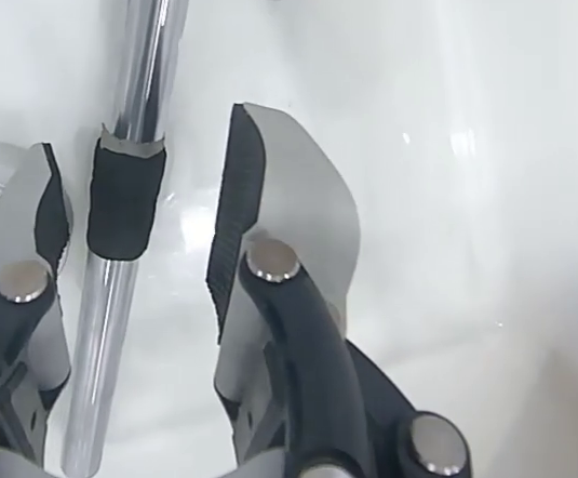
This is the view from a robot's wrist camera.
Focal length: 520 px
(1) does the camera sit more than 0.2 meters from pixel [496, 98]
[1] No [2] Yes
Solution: 1
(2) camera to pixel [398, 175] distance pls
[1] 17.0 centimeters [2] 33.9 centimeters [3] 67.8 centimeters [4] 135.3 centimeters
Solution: 1
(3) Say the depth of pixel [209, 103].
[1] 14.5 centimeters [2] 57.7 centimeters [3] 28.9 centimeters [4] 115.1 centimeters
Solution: 1
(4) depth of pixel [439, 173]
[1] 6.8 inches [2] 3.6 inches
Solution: 1
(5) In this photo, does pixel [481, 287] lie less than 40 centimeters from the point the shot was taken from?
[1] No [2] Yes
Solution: 2
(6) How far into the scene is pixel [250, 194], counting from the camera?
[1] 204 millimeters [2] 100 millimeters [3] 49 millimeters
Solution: 2
